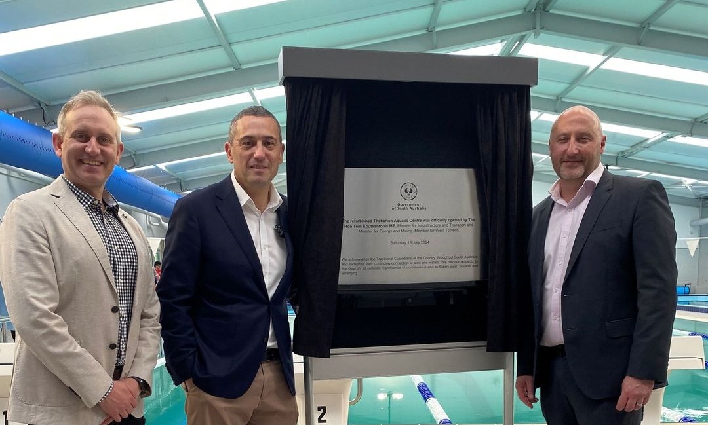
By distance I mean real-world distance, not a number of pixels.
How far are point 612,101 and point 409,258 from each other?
9316 millimetres

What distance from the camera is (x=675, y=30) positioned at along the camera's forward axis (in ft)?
20.6

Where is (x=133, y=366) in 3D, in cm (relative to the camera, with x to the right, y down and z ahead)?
(-70, 49, 148)

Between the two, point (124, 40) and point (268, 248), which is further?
point (124, 40)

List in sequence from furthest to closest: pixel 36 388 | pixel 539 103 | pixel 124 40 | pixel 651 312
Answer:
pixel 539 103 → pixel 124 40 → pixel 651 312 → pixel 36 388

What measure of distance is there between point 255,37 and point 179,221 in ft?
15.4

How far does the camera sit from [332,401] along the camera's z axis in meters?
3.28

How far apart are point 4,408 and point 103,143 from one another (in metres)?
3.03

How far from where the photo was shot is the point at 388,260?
69.8 inches

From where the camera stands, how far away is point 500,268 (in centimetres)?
174

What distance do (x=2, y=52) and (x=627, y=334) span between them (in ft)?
20.0

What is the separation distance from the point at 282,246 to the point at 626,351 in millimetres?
1266

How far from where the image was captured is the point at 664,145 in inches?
475

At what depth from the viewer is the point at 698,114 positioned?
9.16 meters

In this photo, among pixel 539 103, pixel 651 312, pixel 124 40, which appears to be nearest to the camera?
pixel 651 312

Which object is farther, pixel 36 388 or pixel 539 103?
pixel 539 103

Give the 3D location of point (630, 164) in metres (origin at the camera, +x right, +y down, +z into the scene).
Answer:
(8.12, -1.42, 13.75)

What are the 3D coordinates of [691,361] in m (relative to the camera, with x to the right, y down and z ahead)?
(2.58, 1.14, 3.58)

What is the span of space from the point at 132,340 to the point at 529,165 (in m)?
1.52

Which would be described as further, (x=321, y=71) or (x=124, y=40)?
(x=124, y=40)

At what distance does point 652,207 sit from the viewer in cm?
162

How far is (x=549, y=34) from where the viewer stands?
6902 mm

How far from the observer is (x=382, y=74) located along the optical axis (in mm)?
1646
